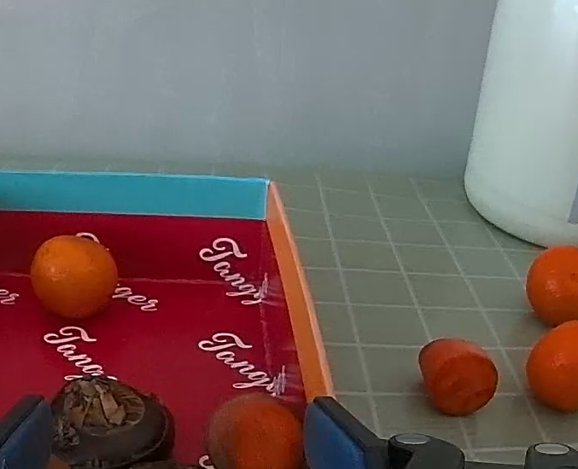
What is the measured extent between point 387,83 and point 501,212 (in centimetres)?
13.8

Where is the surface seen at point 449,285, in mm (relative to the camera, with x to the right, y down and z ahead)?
(90, 27, 347)

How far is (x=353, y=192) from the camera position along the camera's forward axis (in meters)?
0.445

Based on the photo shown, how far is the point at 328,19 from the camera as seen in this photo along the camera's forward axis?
17.86 inches

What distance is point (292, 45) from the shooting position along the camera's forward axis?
0.461 meters

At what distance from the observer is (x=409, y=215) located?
420mm

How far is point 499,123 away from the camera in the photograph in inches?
15.55

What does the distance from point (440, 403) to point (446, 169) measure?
11.62 inches

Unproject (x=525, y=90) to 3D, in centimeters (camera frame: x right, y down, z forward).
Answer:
(14.9, -8.9, 37.3)

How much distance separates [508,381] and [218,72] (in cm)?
30.8

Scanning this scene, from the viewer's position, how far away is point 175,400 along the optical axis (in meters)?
0.243

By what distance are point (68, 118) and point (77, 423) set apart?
1.116ft

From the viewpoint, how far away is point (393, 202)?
0.436m

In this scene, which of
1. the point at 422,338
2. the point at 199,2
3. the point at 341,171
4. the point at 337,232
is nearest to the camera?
the point at 422,338

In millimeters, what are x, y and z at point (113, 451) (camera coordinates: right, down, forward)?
(-52, 66, 181)

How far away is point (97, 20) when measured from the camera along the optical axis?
0.442 m

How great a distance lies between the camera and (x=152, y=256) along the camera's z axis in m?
0.309

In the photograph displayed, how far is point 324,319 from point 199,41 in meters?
0.249

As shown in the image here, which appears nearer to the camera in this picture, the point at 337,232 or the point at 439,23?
the point at 337,232

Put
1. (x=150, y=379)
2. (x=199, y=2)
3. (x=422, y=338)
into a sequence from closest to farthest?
(x=150, y=379)
(x=422, y=338)
(x=199, y=2)

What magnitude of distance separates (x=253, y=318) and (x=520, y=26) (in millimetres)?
244

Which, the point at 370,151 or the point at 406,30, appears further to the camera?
the point at 370,151

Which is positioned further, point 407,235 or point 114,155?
point 114,155
